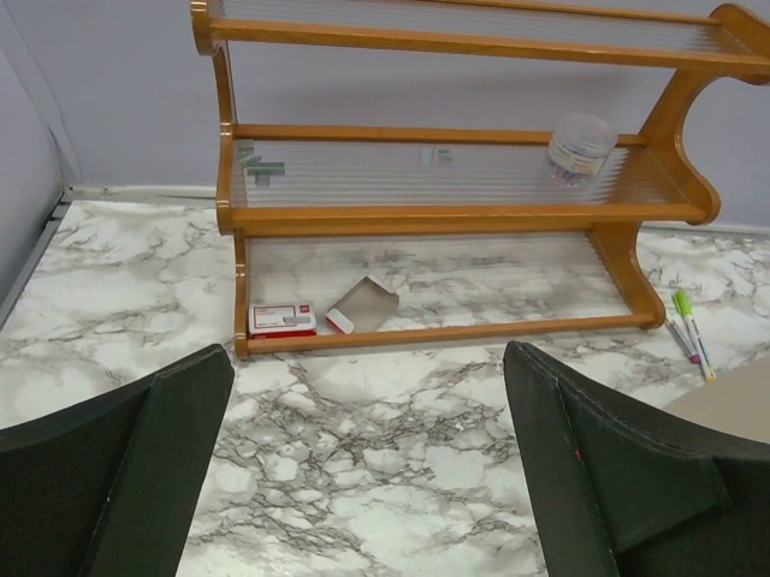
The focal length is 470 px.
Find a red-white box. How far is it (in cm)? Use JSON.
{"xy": [283, 319], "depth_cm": 49.2}
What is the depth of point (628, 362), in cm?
54.6
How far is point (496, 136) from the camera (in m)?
0.515
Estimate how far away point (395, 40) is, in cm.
33.9
